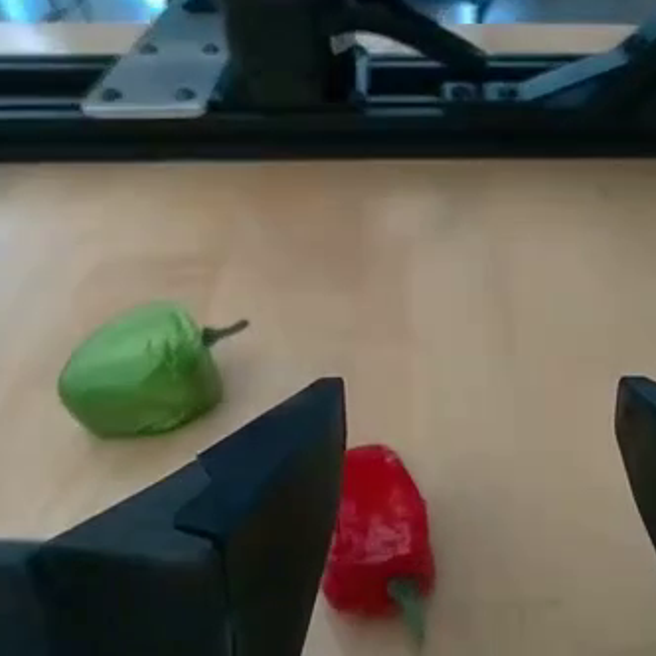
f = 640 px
Were the small red toy pepper at pixel (382, 570) and the green pepper at pixel (139, 378) swapped, would the camera then see the green pepper at pixel (139, 378) to the left or right of the small red toy pepper at pixel (382, 570)?
Right

If the gripper moved a little to the right in this view, would it get closer to the green pepper at pixel (139, 378)?
No

